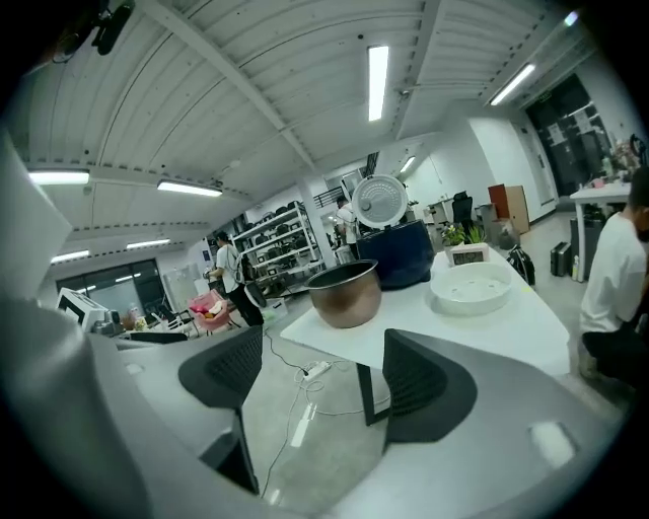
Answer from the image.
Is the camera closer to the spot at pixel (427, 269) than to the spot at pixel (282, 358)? Yes
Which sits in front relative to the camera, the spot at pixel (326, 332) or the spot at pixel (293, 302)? The spot at pixel (326, 332) is closer.
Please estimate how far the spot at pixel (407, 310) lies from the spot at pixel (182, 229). Just about 5.22 meters.
